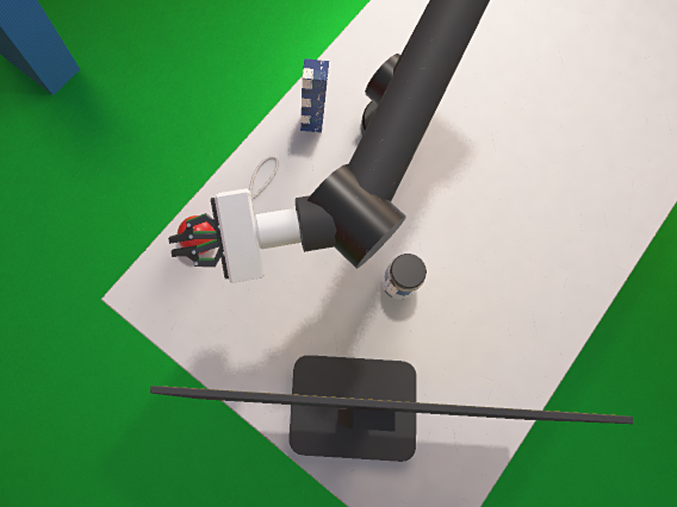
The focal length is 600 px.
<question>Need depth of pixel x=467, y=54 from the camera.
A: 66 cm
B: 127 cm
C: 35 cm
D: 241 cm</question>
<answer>B</answer>
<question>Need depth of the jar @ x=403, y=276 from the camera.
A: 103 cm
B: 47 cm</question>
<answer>A</answer>
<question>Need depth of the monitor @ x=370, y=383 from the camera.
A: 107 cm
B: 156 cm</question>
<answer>A</answer>
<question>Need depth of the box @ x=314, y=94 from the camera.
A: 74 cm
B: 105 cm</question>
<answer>B</answer>
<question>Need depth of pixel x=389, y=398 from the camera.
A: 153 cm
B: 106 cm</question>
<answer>B</answer>
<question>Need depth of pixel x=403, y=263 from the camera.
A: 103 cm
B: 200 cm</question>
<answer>A</answer>
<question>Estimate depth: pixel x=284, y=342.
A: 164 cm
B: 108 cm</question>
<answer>B</answer>
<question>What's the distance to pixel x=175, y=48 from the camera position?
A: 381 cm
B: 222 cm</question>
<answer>B</answer>
